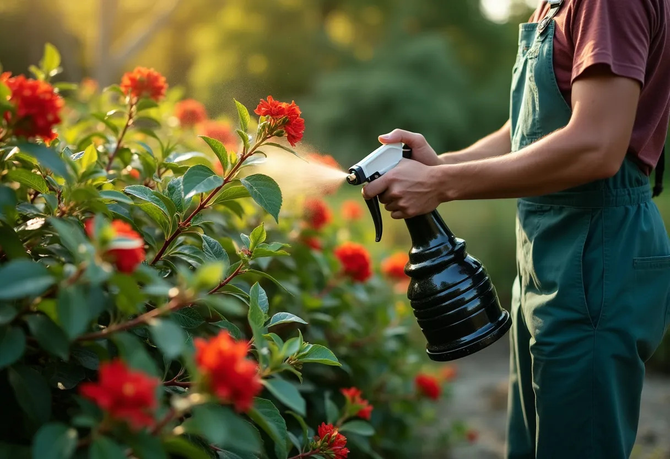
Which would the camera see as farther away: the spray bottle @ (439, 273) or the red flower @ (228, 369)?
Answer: My answer is the spray bottle.
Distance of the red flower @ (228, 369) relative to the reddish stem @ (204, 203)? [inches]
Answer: They're about 12.8 in apart.
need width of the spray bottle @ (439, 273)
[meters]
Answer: 0.092 m wide.
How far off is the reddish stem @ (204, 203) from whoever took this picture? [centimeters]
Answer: That's 105.2 cm.
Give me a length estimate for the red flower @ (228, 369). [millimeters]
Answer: Somewhere around 68 mm.
